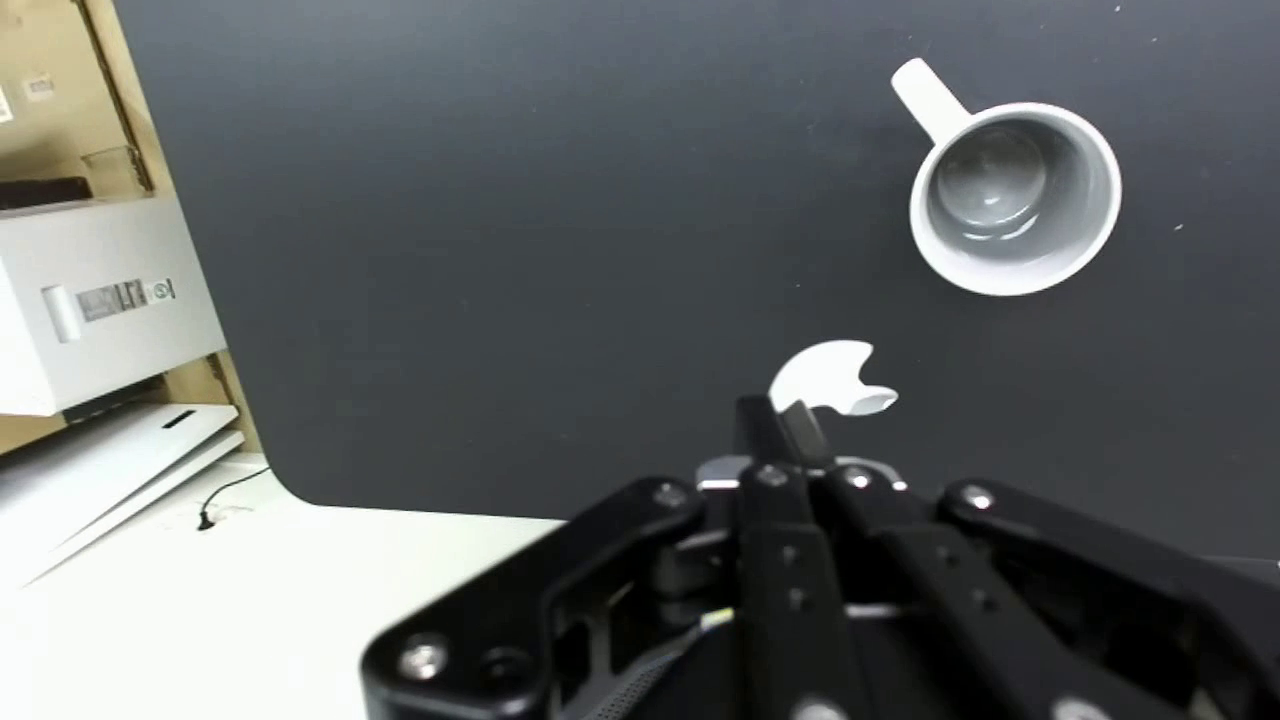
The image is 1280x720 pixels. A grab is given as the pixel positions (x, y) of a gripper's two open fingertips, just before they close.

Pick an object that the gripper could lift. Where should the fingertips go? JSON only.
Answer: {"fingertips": [[908, 150], [999, 298]]}

